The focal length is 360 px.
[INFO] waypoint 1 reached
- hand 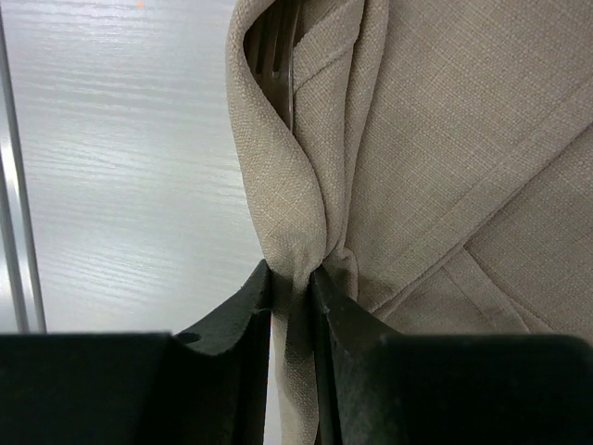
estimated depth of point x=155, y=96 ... 15.7 cm.
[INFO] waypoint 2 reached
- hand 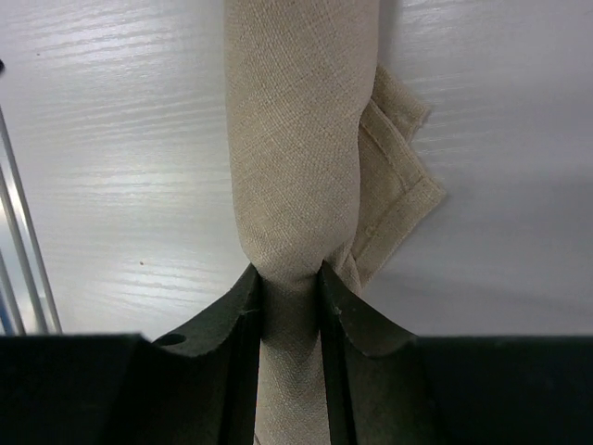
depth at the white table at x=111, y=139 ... 18.6 cm.
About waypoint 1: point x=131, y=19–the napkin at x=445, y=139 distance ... 13.6 cm.
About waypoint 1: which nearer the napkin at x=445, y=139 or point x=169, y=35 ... The napkin at x=445, y=139.
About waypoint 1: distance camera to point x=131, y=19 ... 15.1 cm.
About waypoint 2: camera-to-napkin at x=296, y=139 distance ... 11.2 cm.
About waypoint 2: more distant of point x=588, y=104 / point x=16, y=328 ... Point x=16, y=328.
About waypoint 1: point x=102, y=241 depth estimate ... 19.1 cm.
